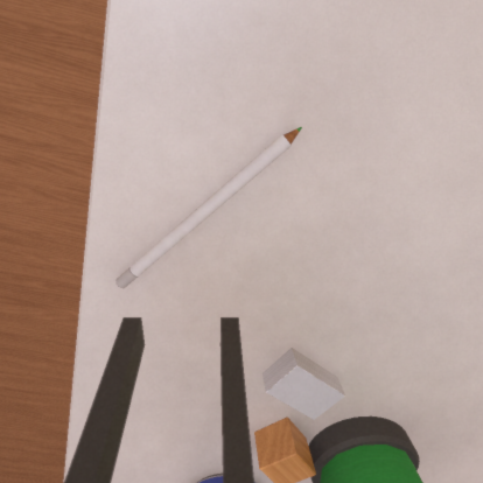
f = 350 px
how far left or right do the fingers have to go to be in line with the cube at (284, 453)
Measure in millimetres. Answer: 63 mm right, roughly.
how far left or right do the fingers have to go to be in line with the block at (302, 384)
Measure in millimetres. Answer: 72 mm right, roughly.
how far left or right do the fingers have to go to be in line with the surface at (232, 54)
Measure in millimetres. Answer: 19 mm right, roughly.
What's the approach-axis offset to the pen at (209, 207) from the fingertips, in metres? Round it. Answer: 0.10 m along the approach axis.
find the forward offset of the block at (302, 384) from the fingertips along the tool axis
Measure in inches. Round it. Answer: Around 3 in to go.
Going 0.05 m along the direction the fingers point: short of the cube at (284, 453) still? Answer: Yes.
